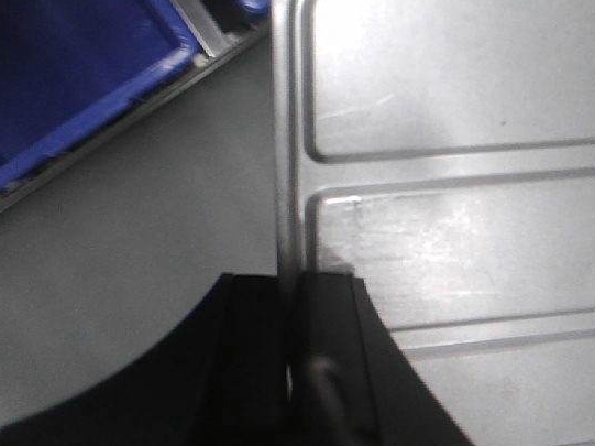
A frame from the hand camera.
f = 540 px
Please compare the spot at pixel x=489, y=412 and the spot at pixel x=262, y=392 and say which is nearer to the camera. Answer in JSON.
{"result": "spot at pixel x=262, y=392"}

Along the viewing direction, how far away is the spot at pixel x=371, y=184? Use millimeters. Answer in JSON.
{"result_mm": 118}

Which is at a greater distance from the camera, the spot at pixel x=508, y=335 or the spot at pixel x=360, y=62? Answer in JSON.
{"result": "spot at pixel x=508, y=335"}

Tell me the distance from the viewpoint to the spot at pixel x=441, y=180. Use millimeters. Answer in JSON.
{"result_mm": 120}

